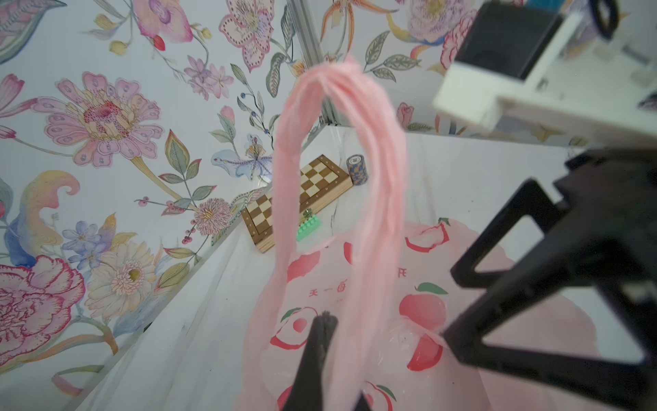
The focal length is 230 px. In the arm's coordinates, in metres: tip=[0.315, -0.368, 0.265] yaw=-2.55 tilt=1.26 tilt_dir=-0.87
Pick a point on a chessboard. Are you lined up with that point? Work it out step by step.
Chessboard: pixel (325, 178)
Going straight down, the gripper lands at: (391, 399)
Offset right in the picture ≈ -0.074 m
Offset up in the picture ≈ 0.363 m
Picture right, in the arm's axes = (cos(yaw), sin(yaw)) = (cos(-2.55), sin(-2.55)) = (-0.830, -0.558)
Picture up, in the arm's axes = (-sin(yaw), cos(yaw)) = (0.558, -0.830)
Move = offset right × picture right + offset up × picture up = -0.074 × (-0.830, -0.558) + 0.363 × (0.558, -0.830) = (0.264, -0.260) m
Target = tip + move = (0.315, -0.368) + (0.264, -0.260) = (0.579, -0.628) m
Length of the move = √(0.264² + (-0.260)²) = 0.371 m
Lined up (within 0.02 m)? 0.371 ≥ 0.02, so no
